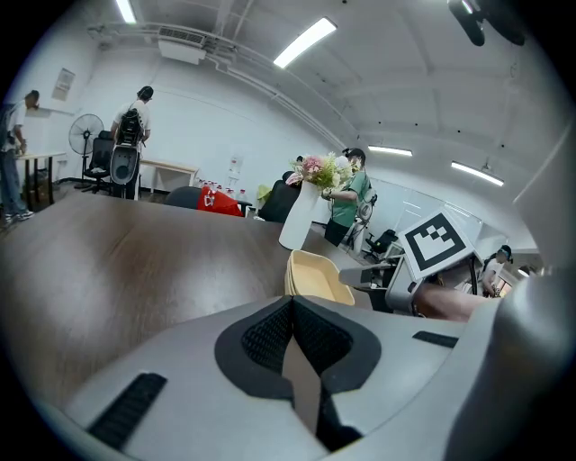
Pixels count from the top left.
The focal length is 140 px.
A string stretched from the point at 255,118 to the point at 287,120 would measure 0.83 m.
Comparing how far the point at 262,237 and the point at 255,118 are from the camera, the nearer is the point at 262,237.
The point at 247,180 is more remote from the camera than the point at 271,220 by 1.48 m.
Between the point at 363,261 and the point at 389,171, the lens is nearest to the point at 363,261.
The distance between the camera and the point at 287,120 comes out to 2.82 m.
